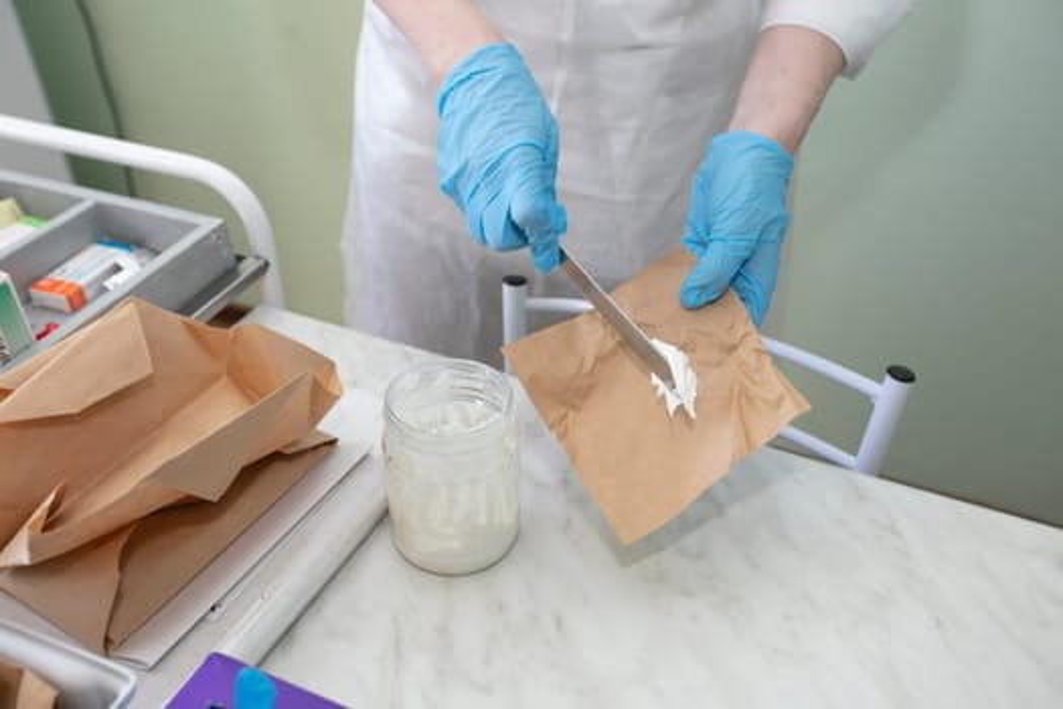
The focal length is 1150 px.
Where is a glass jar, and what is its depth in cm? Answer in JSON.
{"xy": [452, 466], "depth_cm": 70.2}
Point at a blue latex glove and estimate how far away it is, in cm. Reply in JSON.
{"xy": [501, 154], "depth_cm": 82.0}
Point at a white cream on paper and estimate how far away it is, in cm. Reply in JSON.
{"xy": [679, 377], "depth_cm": 75.7}
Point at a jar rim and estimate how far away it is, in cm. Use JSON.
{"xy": [442, 371], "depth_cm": 76.7}
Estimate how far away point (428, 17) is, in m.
0.892
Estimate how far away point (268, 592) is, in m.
0.712
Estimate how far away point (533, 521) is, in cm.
78.7
